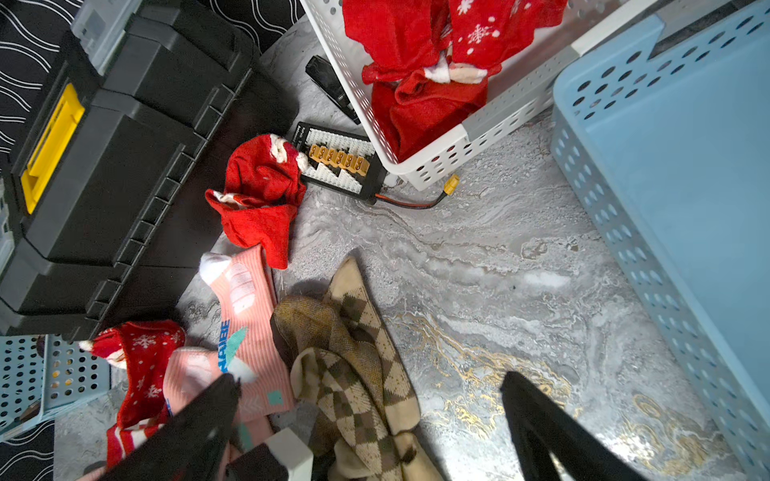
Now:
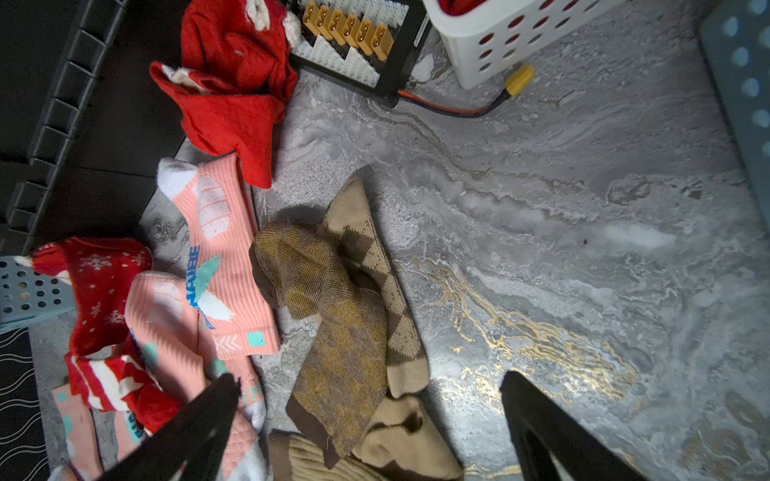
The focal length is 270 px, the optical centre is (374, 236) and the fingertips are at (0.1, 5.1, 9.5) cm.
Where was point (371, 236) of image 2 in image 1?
[364, 299]
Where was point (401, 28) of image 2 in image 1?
[373, 156]
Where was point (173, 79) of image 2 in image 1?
[221, 200]
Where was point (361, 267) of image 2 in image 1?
[358, 325]
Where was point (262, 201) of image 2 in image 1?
[279, 279]
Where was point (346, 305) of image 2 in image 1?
[348, 356]
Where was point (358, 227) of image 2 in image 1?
[354, 293]
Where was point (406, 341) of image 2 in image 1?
[398, 383]
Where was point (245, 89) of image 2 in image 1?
[269, 200]
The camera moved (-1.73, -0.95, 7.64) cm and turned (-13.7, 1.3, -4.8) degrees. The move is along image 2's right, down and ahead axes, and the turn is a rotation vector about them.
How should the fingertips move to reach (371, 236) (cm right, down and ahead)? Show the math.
In image 1: (364, 299)
Lens distortion: small, but non-square pixels can throw off triangulation
Depth: about 21.9 cm
Right of the camera = (x - centre x) * depth / focal length = (371 - 374) * 21.9 / 270 = -0.2 cm
Down from the camera = (y - centre y) * depth / focal length = (236 - 236) * 21.9 / 270 = 0.0 cm
Offset = (right, down, depth) - fingertips = (-0.2, 0.0, 21.9) - (0.1, 5.1, 9.5) = (-0.3, -5.1, 12.4) cm
Between the fingers? no
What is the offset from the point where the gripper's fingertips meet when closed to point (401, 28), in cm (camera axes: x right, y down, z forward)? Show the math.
In image 1: (373, 156)
Lens distortion: small, but non-square pixels can throw off triangulation
Depth: about 20.2 cm
Right of the camera: about 2.0 cm
Down from the camera: about -14.6 cm
Offset = (right, down, depth) - fingertips = (2.0, -14.6, 20.2) - (0.1, 5.1, 9.5) = (1.9, -19.7, 10.7) cm
Between the fingers? no
